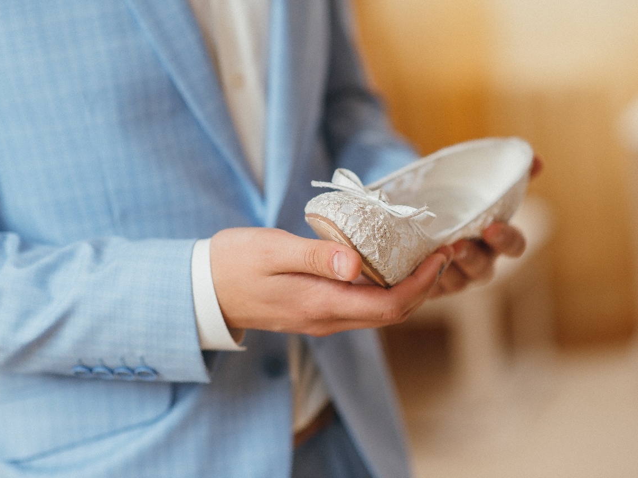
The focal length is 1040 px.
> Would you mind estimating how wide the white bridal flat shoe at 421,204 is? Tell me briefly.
Approximately 7.7cm.
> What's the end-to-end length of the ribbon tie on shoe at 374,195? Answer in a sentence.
That's around 10.2cm.
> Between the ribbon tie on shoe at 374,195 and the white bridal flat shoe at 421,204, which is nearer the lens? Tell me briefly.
Looks like the ribbon tie on shoe.
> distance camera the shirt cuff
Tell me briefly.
Maybe 84.0cm.
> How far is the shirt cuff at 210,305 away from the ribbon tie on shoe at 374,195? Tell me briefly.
16.1cm
